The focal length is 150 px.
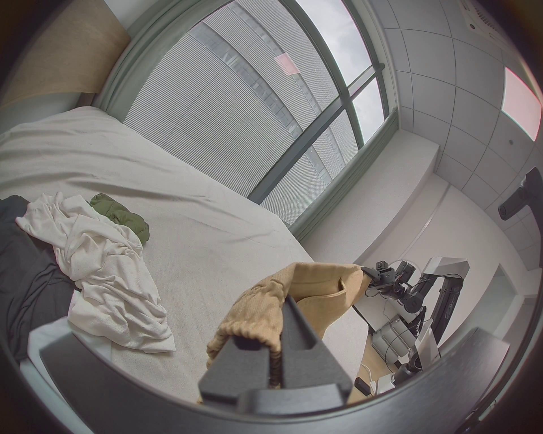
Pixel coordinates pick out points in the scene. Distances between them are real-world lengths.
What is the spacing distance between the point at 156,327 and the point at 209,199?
652 millimetres

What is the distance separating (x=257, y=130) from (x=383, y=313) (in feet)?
10.10

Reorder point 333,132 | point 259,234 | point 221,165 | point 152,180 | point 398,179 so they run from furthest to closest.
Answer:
point 398,179 → point 333,132 → point 221,165 → point 259,234 → point 152,180

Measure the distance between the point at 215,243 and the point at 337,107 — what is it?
1767mm

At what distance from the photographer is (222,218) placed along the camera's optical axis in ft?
2.23

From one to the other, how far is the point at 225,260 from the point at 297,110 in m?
1.49

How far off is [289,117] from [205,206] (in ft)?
3.96

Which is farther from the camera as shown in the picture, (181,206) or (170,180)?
(170,180)

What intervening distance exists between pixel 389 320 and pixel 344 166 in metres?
2.54

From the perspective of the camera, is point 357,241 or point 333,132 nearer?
point 333,132

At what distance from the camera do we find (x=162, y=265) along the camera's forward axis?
10.98 inches

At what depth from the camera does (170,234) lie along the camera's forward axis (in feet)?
1.21

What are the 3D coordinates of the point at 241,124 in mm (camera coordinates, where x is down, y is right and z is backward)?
(-792, -249, -1111)

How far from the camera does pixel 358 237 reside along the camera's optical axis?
5.982 ft

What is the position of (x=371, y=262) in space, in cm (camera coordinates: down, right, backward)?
(74.8, 168.1, -209.5)

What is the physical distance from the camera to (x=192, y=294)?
0.28 metres

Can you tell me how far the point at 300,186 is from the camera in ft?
5.70

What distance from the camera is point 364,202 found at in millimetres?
1896

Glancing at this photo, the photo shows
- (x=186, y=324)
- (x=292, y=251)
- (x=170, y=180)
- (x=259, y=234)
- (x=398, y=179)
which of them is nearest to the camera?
(x=186, y=324)

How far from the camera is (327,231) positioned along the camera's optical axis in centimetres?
208.6

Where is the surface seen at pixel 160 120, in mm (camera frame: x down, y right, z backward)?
(-697, -800, -778)

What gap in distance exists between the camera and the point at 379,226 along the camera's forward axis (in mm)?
1698

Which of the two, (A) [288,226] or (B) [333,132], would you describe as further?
(A) [288,226]
